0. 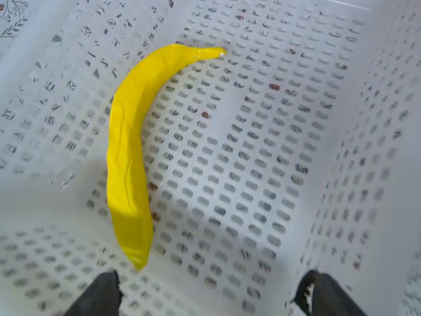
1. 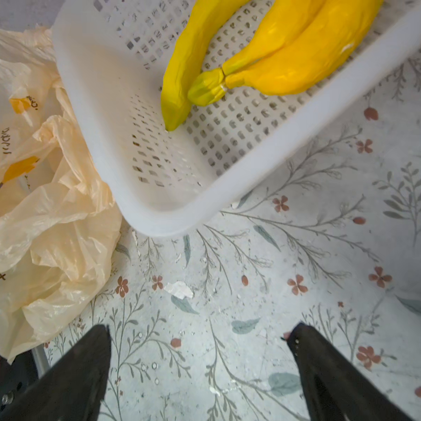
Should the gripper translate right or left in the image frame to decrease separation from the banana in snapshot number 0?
Left.
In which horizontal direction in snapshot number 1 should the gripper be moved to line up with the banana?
Right.
